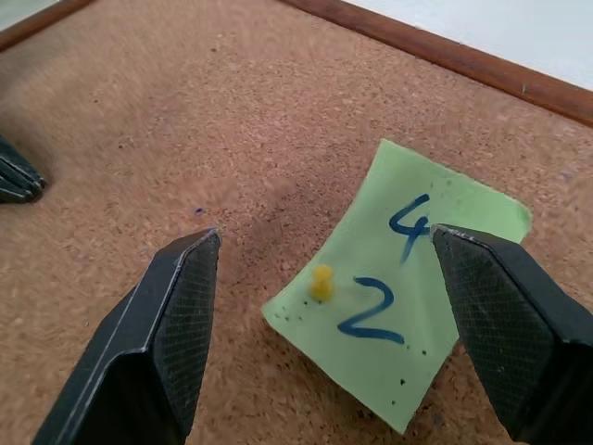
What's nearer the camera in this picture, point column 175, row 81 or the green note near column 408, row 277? the green note near column 408, row 277
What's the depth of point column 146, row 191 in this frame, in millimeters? approximately 151 mm
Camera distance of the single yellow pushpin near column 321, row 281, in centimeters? approximately 12 cm
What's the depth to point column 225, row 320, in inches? approximately 5 in
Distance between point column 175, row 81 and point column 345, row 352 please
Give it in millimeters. approximately 158 mm
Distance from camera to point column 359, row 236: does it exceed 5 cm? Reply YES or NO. YES
